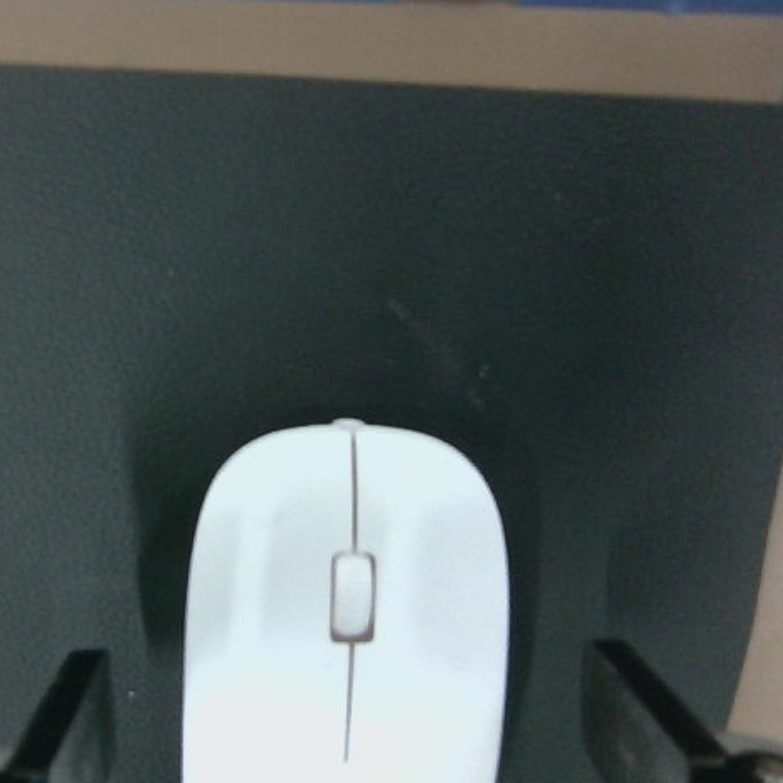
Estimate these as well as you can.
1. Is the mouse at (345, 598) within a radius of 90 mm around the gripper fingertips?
Yep.
